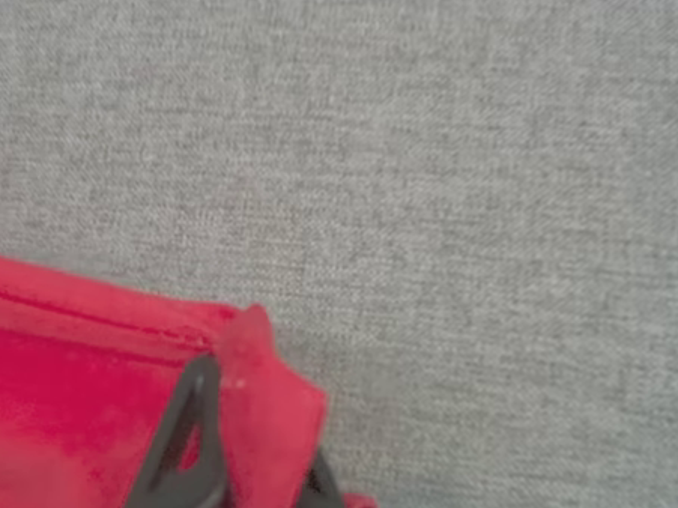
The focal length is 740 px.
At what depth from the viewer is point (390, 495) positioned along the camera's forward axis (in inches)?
5.25

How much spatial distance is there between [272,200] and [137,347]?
3.9 cm

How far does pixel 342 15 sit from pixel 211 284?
61 millimetres

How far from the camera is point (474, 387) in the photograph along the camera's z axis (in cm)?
13.7

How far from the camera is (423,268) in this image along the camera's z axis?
0.466 ft

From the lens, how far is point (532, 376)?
13.7cm

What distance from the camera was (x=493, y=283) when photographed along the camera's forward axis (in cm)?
14.1

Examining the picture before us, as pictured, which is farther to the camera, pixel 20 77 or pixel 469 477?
pixel 20 77

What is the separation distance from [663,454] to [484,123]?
0.217 feet

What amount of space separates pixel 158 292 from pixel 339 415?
0.043 m

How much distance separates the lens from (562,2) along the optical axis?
0.154 metres

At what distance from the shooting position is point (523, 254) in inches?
5.59

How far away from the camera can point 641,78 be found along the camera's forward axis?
0.489 feet

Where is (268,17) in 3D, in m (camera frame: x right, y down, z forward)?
(-0.015, -0.049, 0.157)

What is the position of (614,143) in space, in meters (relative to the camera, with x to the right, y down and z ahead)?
(0.049, -0.020, 0.146)

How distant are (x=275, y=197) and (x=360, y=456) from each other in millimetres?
52

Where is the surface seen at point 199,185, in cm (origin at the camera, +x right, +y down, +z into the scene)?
(-2.8, -1.4, 14.9)

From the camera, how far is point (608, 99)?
0.487 feet

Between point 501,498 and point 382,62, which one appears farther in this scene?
point 382,62

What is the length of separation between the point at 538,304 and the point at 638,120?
0.126ft
